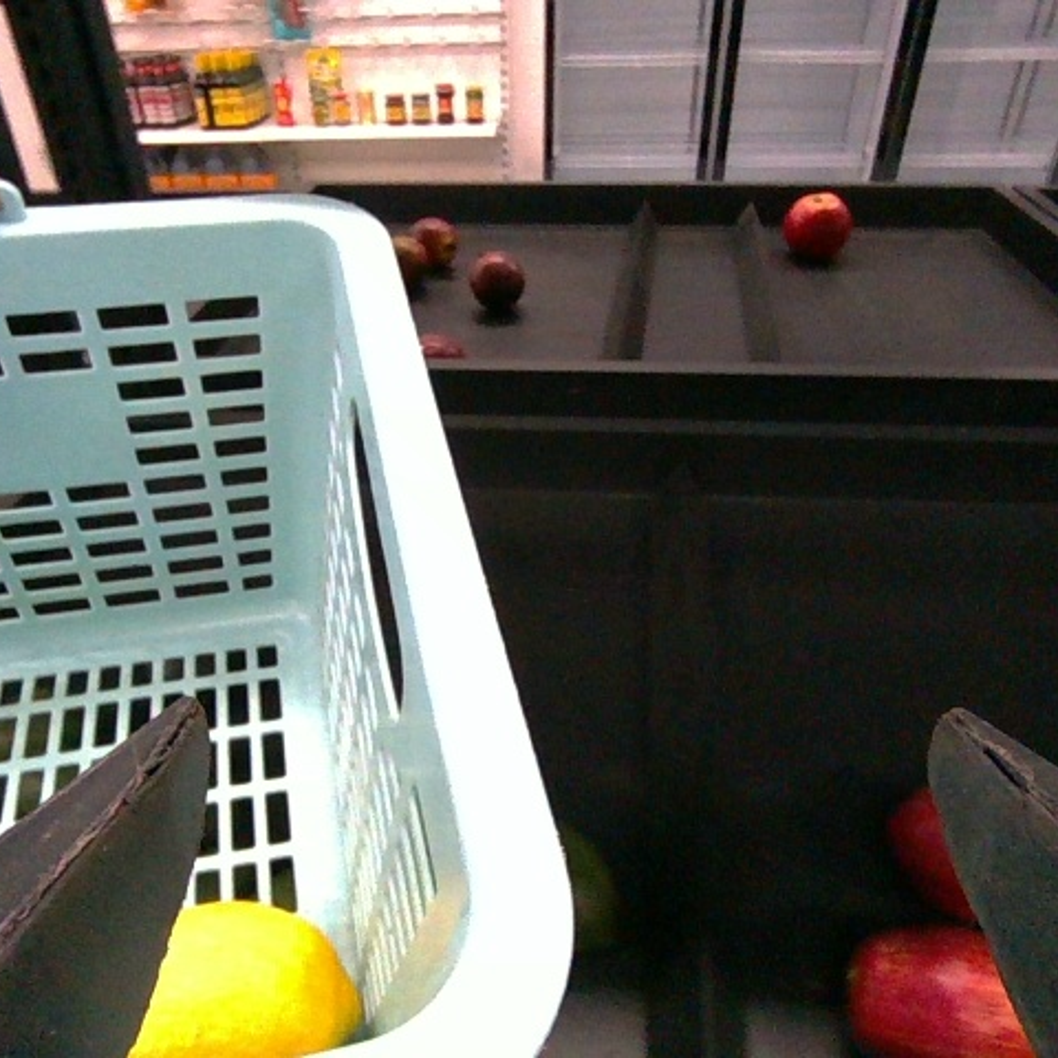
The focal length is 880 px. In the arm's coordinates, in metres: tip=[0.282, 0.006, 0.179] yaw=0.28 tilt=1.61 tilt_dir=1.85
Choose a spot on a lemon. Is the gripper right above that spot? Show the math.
Lemon: at (303, 1008)
Spot straight below the gripper: (562, 1013)
Error right in the image ≈ -0.064 m
Error up in the image ≈ 0.069 m
Image right, in the arm's axes = (cos(yaw), sin(yaw)) = (cos(0.28), sin(0.28)) = (0.961, 0.276)
Image up, in the arm's axes = (-sin(yaw), cos(yaw)) = (-0.276, 0.961)
Move = error right × image right + error up × image up = -0.064 × (0.961, 0.276) + 0.069 × (-0.276, 0.961) = (-0.081, 0.049) m
Target = tip + move = (0.282, 0.006) + (-0.081, 0.049) = (0.201, 0.055) m
Length of the move = √((-0.081)² + 0.049²) = 0.095 m
Lined up (within 0.02 m)? 0.095 ≥ 0.02, so no
